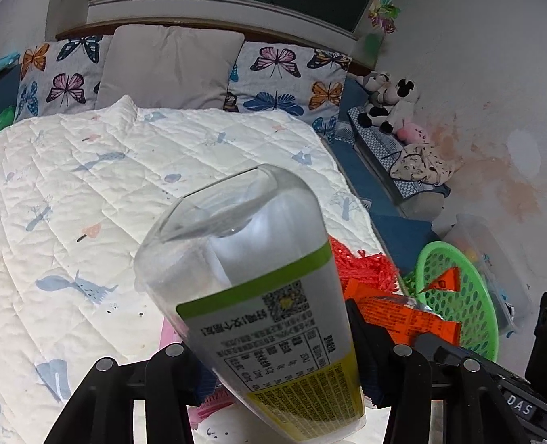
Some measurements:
In terms of depth, which comes first from the camera: the spot at pixel (134, 78) or the spot at pixel (373, 183)?

the spot at pixel (134, 78)

Okay, how far behind the spot at pixel (216, 344) does the spot at pixel (328, 210) sit? A rough figure will do.

12 in

So how far away from us is the spot at pixel (349, 171) in this picture? A rough figure will do.

43 in

If I drew a straight line from the spot at pixel (328, 210) to the spot at pixel (373, 183), how long would it be? A rough figure will do.

33 in

Estimate depth: the spot at pixel (427, 222). A rough figure will do.

40 in

